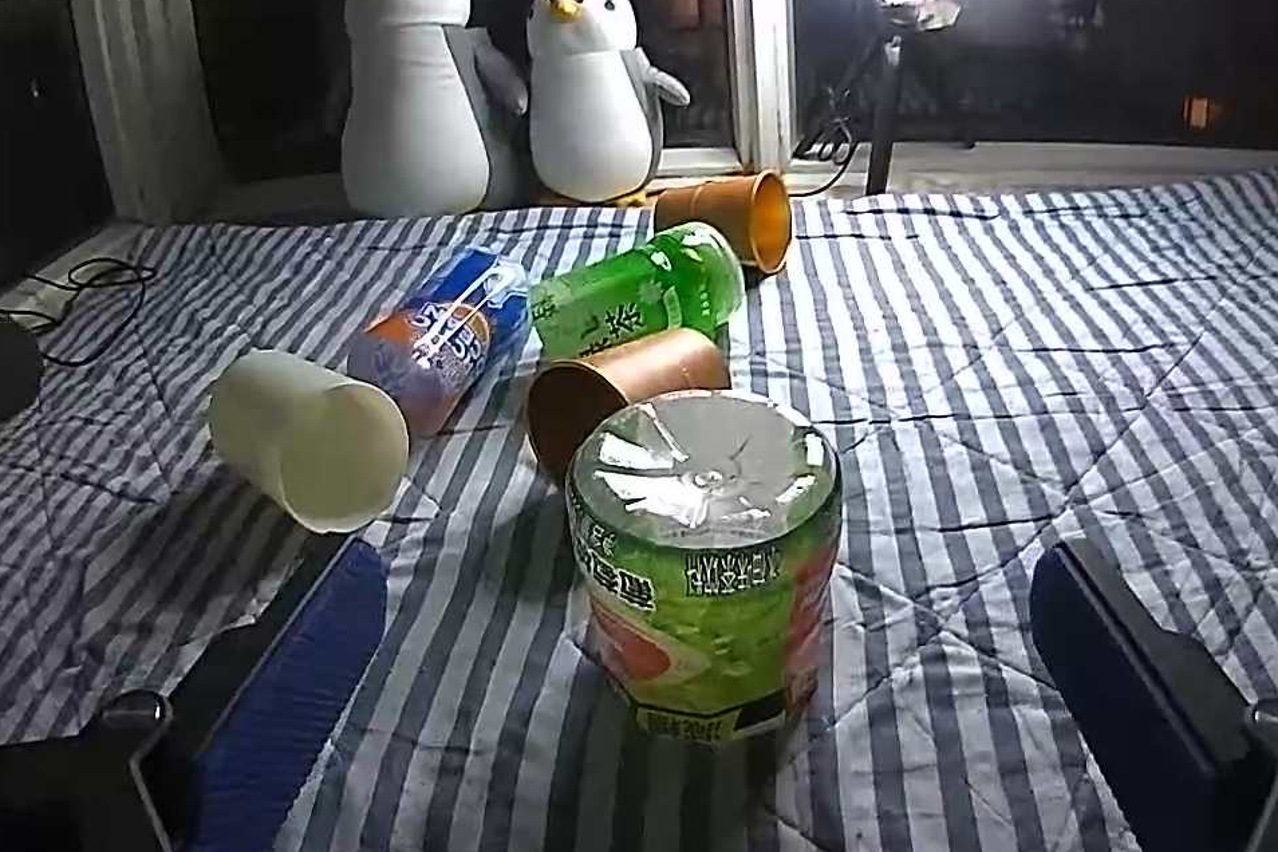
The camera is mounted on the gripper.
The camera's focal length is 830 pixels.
Give me the width of the green printed cup seen at (x=703, y=501), please. Roughly is fine. Reply in plain English. -> Around 0.08 m, I'd say.
The green printed cup seen at (x=703, y=501) vs the brown cup seen at (x=578, y=393), which is nearer the lens? Reply in plain English. -> It's the green printed cup.
